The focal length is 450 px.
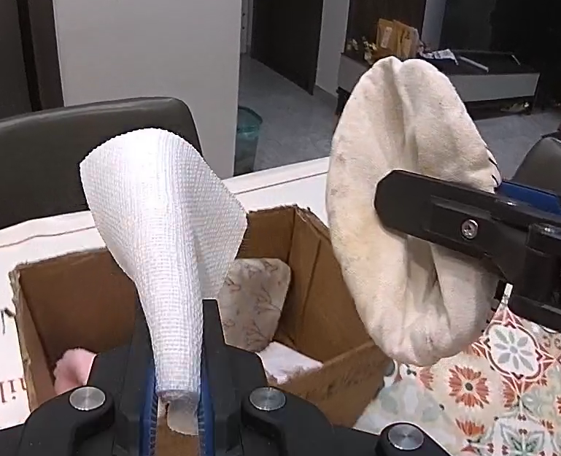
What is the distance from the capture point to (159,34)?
4.035ft

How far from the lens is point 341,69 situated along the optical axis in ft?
8.448

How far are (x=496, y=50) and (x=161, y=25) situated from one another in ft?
9.502

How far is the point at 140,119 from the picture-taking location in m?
0.612

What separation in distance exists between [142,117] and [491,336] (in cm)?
55.1

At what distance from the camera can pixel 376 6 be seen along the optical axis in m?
2.454

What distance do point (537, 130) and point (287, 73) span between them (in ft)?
6.761

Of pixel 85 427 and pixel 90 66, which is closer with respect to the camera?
pixel 85 427

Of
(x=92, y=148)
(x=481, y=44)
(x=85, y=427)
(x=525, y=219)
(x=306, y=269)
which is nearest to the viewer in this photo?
(x=85, y=427)

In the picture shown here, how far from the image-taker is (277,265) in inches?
15.11

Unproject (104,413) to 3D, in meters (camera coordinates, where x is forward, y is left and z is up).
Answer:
(0.072, 0.030, -0.034)

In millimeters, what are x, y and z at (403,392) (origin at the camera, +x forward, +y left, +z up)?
(412, -127, -159)

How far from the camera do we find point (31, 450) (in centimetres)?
5.7

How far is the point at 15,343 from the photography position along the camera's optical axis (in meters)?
0.382

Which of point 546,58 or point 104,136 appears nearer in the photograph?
point 104,136

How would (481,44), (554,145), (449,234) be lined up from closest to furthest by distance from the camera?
(449,234), (554,145), (481,44)

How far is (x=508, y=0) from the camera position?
2814 millimetres

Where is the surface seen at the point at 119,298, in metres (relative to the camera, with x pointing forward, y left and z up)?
(0.327, 0.122, -0.056)

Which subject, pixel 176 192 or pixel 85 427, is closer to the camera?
pixel 85 427

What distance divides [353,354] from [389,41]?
246.8 centimetres

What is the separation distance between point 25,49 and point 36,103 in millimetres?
178

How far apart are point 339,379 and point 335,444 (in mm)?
206

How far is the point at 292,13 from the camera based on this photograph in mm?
2940
